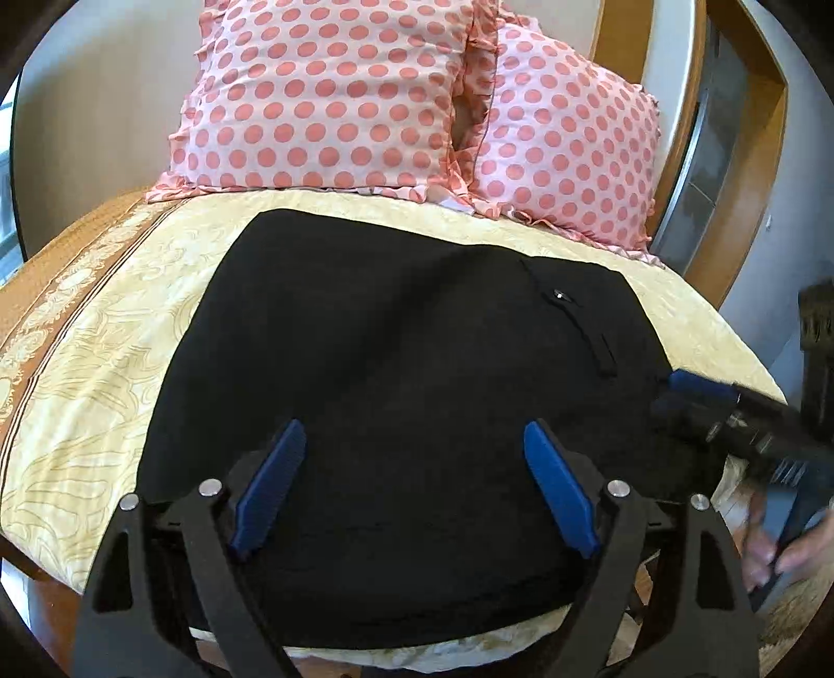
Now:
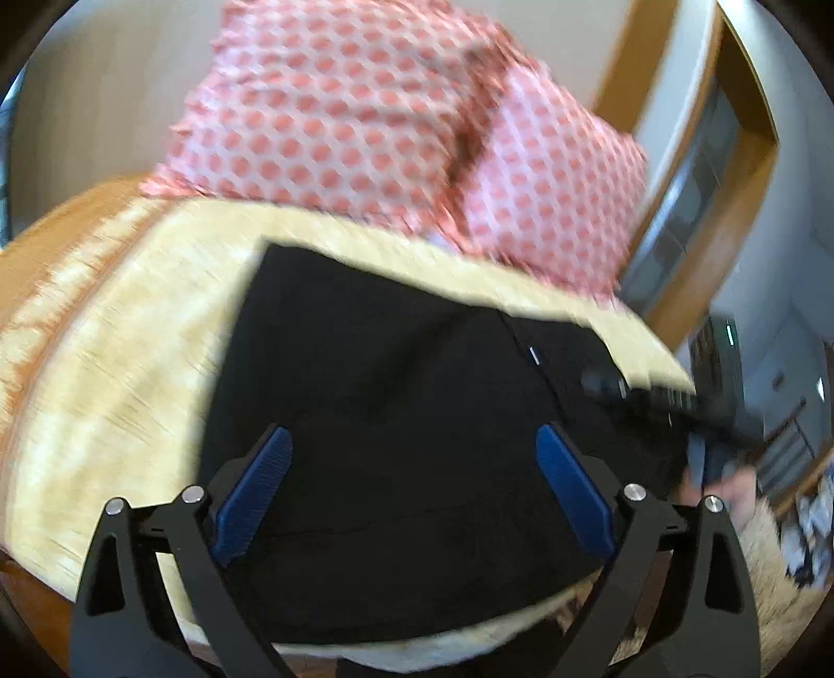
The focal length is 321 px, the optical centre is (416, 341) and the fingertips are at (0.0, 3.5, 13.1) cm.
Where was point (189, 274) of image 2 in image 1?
[185, 259]
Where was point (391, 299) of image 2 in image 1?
[386, 251]
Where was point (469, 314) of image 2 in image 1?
[479, 255]
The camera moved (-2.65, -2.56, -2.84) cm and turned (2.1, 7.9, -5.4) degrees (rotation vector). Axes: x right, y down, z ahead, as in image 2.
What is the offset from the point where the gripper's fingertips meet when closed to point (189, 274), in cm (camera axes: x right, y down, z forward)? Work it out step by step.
Same point in image 1: (185, 259)
Lens distortion: too large to triangulate
Depth by eye ≈ 21.8 cm
Right of the camera ≈ -19.2 cm
Down from the camera ≈ -5.6 cm
From the fingertips = (right, down, depth) - fingertips = (-19.2, -5.6, 21.8) - (0.0, 3.5, 13.1) = (-19.2, -9.1, 8.7) cm
Would the fingertips close on that exact spot? no
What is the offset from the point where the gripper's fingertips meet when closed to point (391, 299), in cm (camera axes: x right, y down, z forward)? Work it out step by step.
Same point in image 1: (386, 251)
Lens distortion: small
Without the rotation = (386, 251) rotated by (-2.1, -7.9, 5.4) degrees = (349, 257)
Disparity in x = 349 - 391 = -42 px
Pixels from centre = 349 - 416 = -67 px
Depth = (focal length * move right - pixels from centre * move ahead) / disparity = (321 * (-2.65) - (-67) * (-2.84)) / (-42) = (-850.65 - 190.28) / (-42) = -1040.93 / (-42) = 24.8 cm
Right of the camera = (x - centre x) * depth / focal length = (391 - 416) * 24.8 / 321 = -1.9 cm
Down from the camera = (y - centre y) * depth / focal length = (299 - 341) * 24.8 / 321 = -3.2 cm
From the fingertips = (right, down, depth) - fingertips = (-1.9, -3.2, 24.8) - (0.0, 3.5, 13.1) = (-1.9, -6.7, 11.7) cm
Would the fingertips close on that exact spot? no
